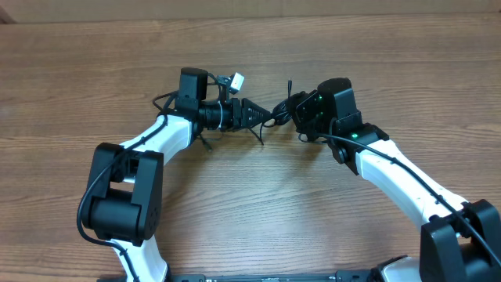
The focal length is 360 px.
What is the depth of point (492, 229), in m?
0.430
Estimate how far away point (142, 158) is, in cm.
49.0
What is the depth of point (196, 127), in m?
0.701
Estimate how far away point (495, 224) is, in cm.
43.0
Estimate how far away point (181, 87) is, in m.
0.728
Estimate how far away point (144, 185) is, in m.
0.485
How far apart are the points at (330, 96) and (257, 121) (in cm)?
21.8
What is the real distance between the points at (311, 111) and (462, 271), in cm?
40.1
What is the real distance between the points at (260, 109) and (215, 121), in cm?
10.9
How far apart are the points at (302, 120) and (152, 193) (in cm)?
37.9
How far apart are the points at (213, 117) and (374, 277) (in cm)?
46.3
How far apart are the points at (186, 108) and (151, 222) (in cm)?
30.0
